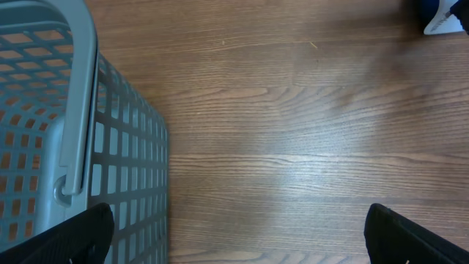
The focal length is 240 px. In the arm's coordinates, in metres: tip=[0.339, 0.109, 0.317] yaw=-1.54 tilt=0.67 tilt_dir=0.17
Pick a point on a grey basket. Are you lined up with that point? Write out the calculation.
Grey basket: at (83, 133)
Spot straight below the gripper: (255, 190)
Gap right in the image ≈ -0.106 m
Gap up in the image ≈ 0.044 m
Image right, in the arm's axes = (cos(yaw), sin(yaw)) = (cos(-1.54), sin(-1.54)) = (0.031, -1.000)
Image up, in the arm's axes = (-sin(yaw), cos(yaw)) = (1.000, 0.031)
Move = gap right × image right + gap up × image up = -0.106 × (0.031, -1.000) + 0.044 × (1.000, 0.031) = (0.041, 0.107) m
Goal = tip + move = (0.339, 0.109) + (0.041, 0.107) = (0.380, 0.216) m
Length of the move = √(0.041² + 0.107²) = 0.115 m
Lined up (within 0.02 m)? 0.115 ≥ 0.02, so no
